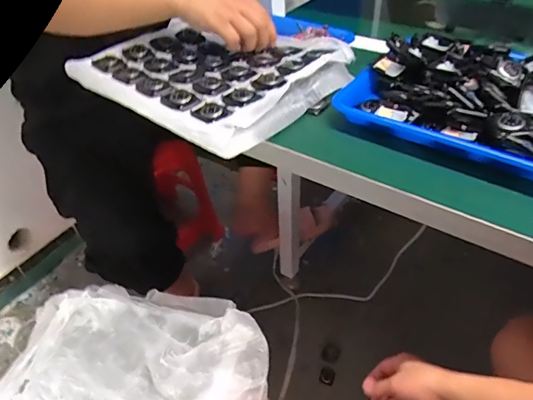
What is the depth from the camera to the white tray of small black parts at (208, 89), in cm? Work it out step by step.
Edge pixels: (67, 60), (337, 89)
Real size across the view ≈ 38.5 cm
Size in the image = √((337 - 67)² + (89 - 60)²) = 272 px
Focal length ≈ 430 px
Distance = focal length × real size / size in the image = 430 × 38.5 / 272 = 60.9 cm
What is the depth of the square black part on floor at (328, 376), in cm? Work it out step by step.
Edge pixels: (330, 367), (324, 384)
Real size across the view ≈ 4.4 cm
Size in the image = √((330 - 324)² + (384 - 367)²) = 18 px
Distance = focal length × real size / size in the image = 430 × 4.4 / 18 = 105.1 cm
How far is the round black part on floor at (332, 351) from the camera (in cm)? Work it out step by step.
Edge pixels: (334, 343), (327, 362)
Real size across the view ≈ 5.1 cm
Size in the image = √((334 - 327)² + (362 - 343)²) = 20 px
Distance = focal length × real size / size in the image = 430 × 5.1 / 20 = 109.7 cm
